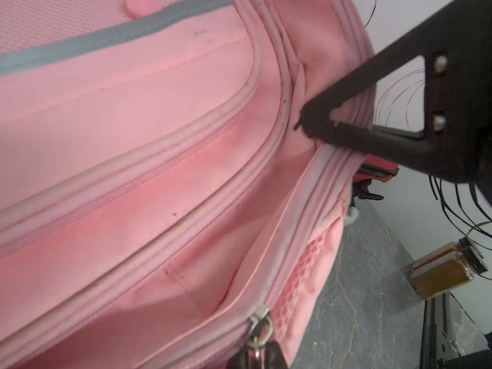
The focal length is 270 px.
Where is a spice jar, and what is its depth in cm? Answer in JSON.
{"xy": [447, 274], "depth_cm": 43.5}
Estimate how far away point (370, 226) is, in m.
0.493
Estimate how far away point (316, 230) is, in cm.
12.4
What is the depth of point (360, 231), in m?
0.452
